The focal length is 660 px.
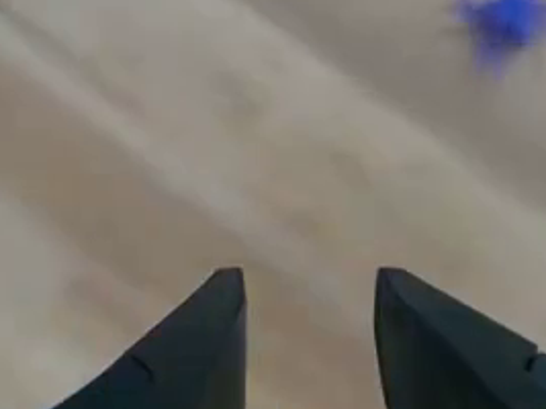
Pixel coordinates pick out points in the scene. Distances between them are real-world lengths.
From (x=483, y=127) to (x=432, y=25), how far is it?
0.033 meters

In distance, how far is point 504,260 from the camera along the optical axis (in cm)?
19.2

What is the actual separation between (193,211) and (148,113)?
34mm

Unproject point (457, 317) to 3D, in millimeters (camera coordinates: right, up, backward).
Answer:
(23, -14, -86)

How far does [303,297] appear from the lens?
0.660ft

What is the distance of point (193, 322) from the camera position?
0.083 metres

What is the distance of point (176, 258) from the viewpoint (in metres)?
0.206

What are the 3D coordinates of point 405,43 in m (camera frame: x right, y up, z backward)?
(0.038, 0.047, -0.191)

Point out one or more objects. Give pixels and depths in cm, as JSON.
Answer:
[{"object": "purple spider", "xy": [512, 13], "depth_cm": 18.6}]

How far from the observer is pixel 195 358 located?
7.3cm

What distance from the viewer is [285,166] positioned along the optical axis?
19.9 cm

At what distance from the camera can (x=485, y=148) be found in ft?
0.623

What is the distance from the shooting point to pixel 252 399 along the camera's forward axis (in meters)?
0.206

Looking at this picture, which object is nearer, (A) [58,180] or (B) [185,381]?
(B) [185,381]

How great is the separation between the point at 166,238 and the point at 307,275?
45mm

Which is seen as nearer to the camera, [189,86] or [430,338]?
[430,338]

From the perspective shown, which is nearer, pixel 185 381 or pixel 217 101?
pixel 185 381

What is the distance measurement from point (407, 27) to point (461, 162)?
4.2 centimetres
